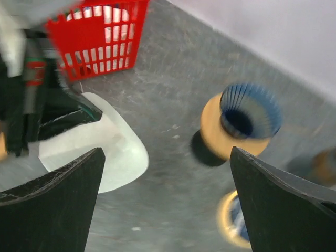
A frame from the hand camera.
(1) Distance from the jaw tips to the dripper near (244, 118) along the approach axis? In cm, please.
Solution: 17.0
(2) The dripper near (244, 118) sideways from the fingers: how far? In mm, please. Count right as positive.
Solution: 129
